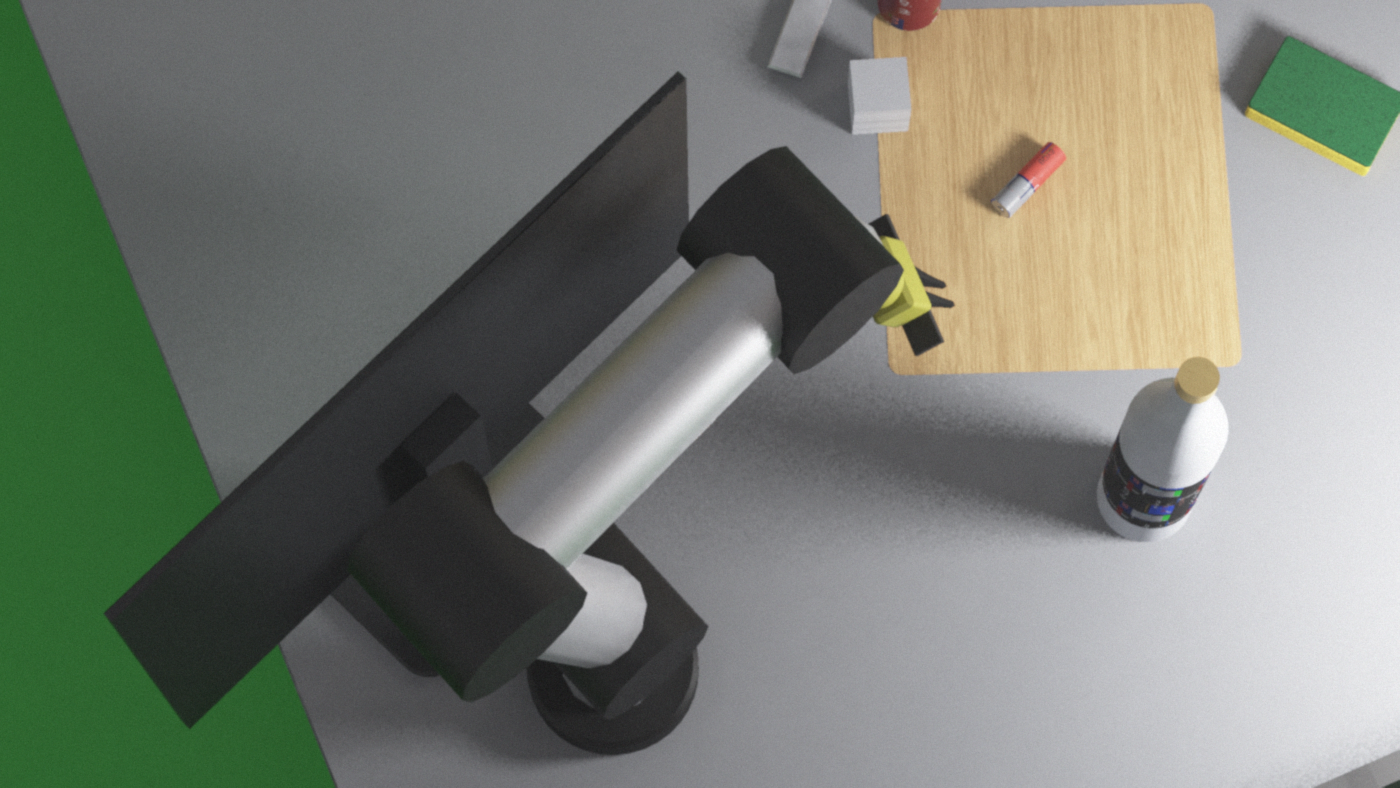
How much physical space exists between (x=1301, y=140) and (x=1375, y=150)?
0.199ft

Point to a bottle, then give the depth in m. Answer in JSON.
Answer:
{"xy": [1164, 453], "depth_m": 2.366}

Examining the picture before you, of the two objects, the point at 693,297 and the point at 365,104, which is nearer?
the point at 693,297

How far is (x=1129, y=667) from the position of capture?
2526mm

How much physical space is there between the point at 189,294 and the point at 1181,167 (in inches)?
32.26

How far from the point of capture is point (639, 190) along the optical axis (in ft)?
7.55

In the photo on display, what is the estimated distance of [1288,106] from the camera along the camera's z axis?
264.5cm

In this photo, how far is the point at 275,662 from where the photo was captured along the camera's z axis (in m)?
3.17

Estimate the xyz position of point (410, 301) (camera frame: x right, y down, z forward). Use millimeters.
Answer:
(-235, -75, 2623)

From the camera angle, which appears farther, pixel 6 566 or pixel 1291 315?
pixel 6 566

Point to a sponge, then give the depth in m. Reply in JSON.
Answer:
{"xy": [1325, 106], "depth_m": 2.645}

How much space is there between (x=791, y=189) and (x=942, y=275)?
22.16 inches

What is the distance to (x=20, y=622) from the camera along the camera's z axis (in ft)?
10.46

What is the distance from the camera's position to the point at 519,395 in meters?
2.44

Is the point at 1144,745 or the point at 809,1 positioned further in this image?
the point at 809,1

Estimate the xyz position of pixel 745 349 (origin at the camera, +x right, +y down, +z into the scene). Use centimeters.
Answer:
(2.9, -2.8, 205.6)

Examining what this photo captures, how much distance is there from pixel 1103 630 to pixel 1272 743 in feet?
0.51

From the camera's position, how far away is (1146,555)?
2554 mm

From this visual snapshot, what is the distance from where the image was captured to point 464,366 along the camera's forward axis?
7.478 ft
